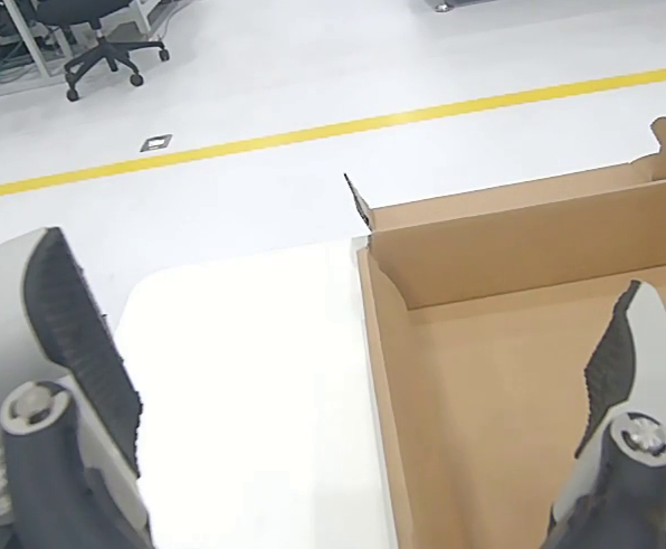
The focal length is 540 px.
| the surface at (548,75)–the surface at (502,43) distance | 0.39 meters |
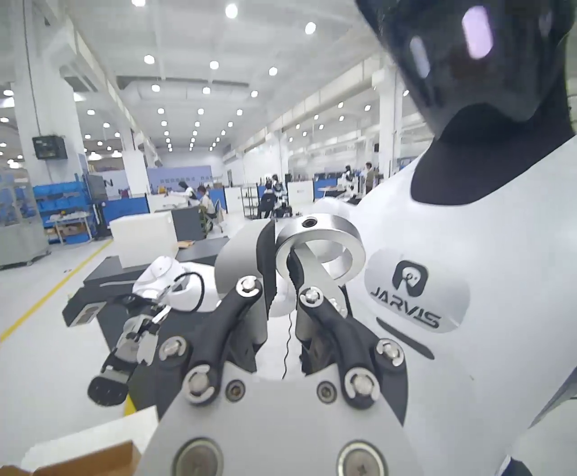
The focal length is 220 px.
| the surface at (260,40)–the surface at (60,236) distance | 6.71 meters |
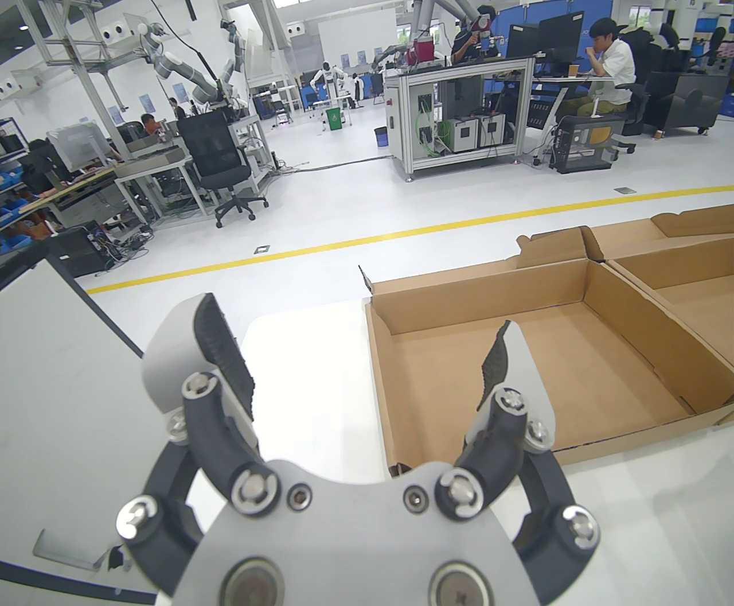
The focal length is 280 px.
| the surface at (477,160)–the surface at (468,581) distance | 3.69 meters |
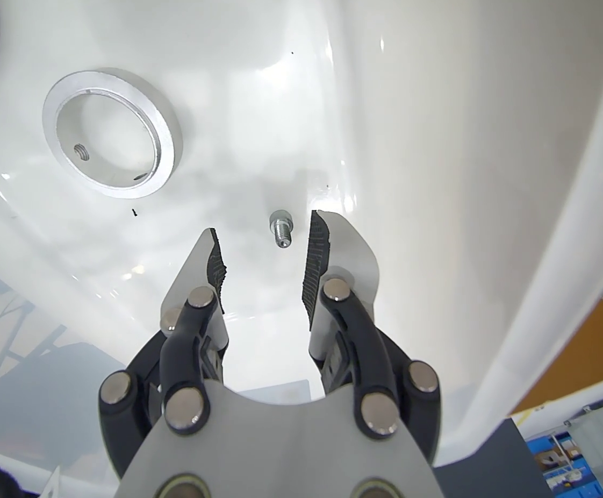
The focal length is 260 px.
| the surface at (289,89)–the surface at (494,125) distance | 0.10 meters |
